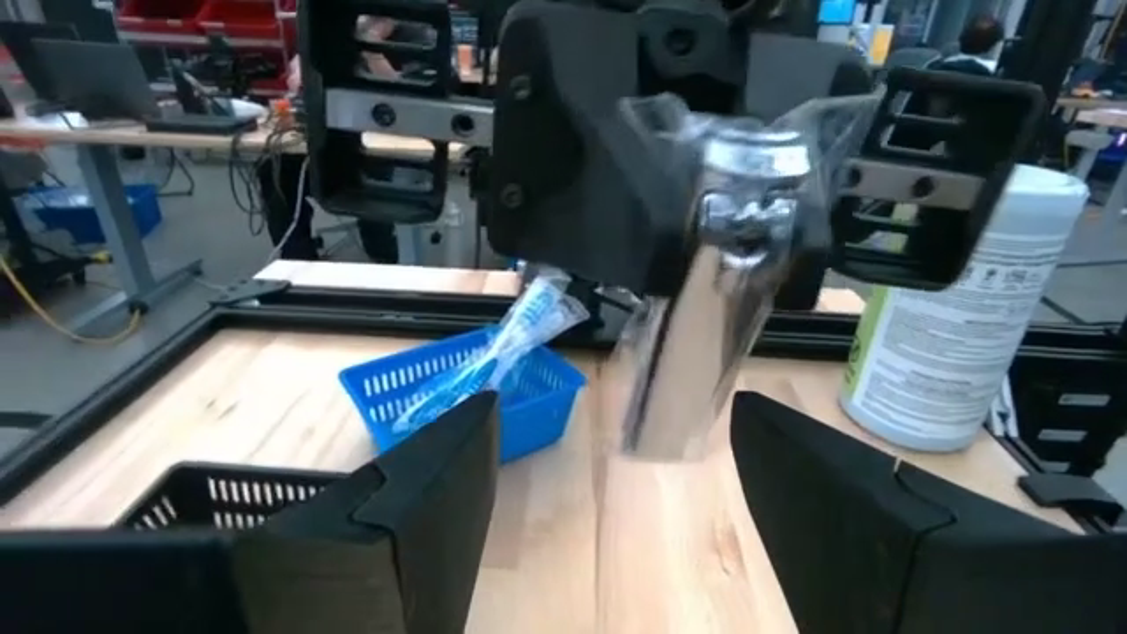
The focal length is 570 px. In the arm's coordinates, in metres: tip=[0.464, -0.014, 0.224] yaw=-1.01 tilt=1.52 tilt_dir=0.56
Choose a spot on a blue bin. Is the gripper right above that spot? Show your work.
Blue bin: at (381, 381)
Where the gripper would land: (620, 421)
Error right in the picture: about -0.147 m
Error up in the picture: about 0.294 m
Picture right, in the arm's axes = (cos(yaw), sin(yaw)) = (cos(-1.01), sin(-1.01)) = (0.532, -0.847)
Picture up, in the arm's axes = (-sin(yaw), cos(yaw)) = (0.847, 0.532)
Move = error right * picture right + error up * picture up = -0.147 * (0.532, -0.847) + 0.294 * (0.847, 0.532) = (0.171, 0.281) m
Target = tip + move = (0.464, -0.014) + (0.171, 0.281) = (0.635, 0.267) m
Length of the move = sqrt(0.171^2 + 0.281^2) = 0.329 m
Lined up (within 0.02 m)? 0.329 >= 0.02, so no
